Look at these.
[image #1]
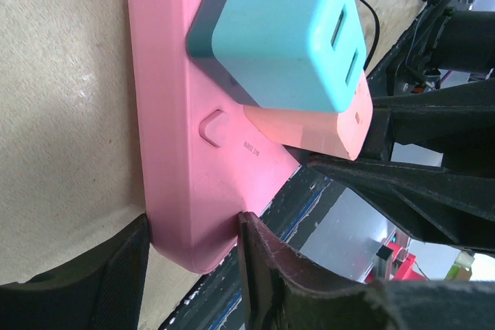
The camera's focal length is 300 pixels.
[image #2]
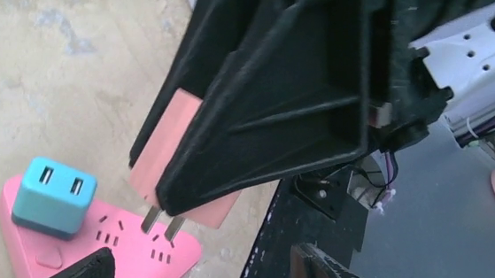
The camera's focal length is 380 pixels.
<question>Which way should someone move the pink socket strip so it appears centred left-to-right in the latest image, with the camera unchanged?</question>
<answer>right</answer>
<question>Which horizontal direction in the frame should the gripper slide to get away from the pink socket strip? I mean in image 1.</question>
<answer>left</answer>
